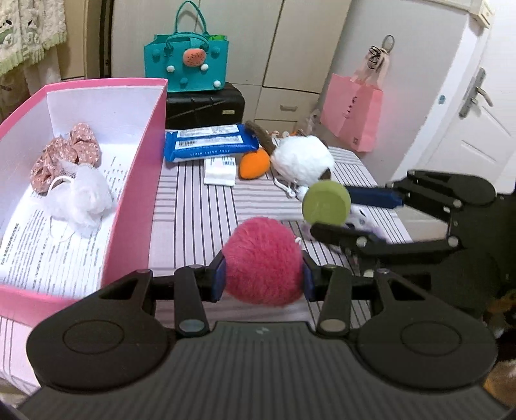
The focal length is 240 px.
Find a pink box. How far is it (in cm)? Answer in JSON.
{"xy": [124, 111], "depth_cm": 27.4}
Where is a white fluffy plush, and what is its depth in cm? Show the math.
Pixel: (302, 159)
Endpoints: (281, 174), (322, 143)
Size in the image = √((322 - 281)² + (174 - 143)²) = 51 px
Actual size ≈ 6.8 cm
Depth = focal length · actual size / size in the image = 240 · 6.8 / 51 = 32.0 cm
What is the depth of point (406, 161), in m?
0.733
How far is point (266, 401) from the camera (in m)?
0.032
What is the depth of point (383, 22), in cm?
69.8
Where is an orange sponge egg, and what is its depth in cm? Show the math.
Pixel: (255, 163)
Endpoints: (239, 170), (269, 158)
Size in the image = √((269 - 239)² + (170 - 158)²) = 32 px
Actual size ≈ 4.3 cm
Depth = focal length · actual size / size in the image = 240 · 4.3 / 32 = 32.2 cm
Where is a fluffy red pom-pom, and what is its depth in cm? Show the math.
Pixel: (262, 251)
Endpoints: (226, 261), (302, 261)
Size in the image = 302 - 226 = 76 px
Actual size ≈ 4.4 cm
Depth = focal length · actual size / size in the image = 240 · 4.4 / 76 = 13.9 cm
